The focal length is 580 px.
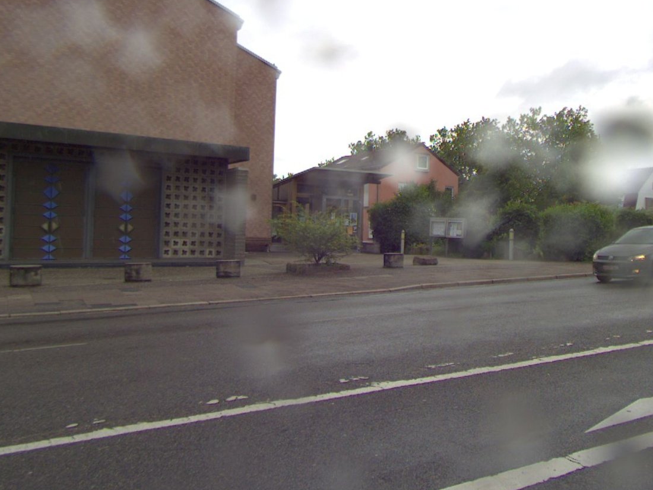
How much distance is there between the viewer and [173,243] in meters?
20.3

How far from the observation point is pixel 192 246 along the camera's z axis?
68.0 ft

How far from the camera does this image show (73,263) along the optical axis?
58.0 feet

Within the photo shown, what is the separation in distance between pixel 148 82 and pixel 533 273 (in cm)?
1621

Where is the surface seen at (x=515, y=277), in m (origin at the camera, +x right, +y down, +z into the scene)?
(4.87, 0.80, 14.85)

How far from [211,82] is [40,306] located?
1605 centimetres

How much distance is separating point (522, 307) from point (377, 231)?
21.6 meters

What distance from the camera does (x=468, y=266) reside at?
55.6 feet

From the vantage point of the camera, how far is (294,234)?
1552 centimetres

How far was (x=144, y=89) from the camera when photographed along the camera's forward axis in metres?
23.1

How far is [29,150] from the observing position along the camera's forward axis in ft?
59.2

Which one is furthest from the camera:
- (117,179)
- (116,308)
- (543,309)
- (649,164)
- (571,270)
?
(649,164)

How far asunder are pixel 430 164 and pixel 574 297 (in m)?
44.4

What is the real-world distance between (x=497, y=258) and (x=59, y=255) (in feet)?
46.3

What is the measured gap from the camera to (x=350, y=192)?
2931cm

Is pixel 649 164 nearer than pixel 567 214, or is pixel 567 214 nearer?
pixel 567 214

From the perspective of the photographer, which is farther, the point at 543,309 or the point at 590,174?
the point at 590,174

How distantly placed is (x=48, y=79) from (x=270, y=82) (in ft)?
33.6

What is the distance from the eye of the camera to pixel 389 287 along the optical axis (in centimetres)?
1288

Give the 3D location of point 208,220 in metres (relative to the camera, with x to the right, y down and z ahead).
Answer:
(-4.15, -0.88, 20.94)

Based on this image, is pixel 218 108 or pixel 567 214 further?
pixel 218 108

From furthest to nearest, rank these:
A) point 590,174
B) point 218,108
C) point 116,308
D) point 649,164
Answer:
point 649,164
point 590,174
point 218,108
point 116,308

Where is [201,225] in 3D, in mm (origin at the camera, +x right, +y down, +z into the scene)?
(-4369, -676, 20807)
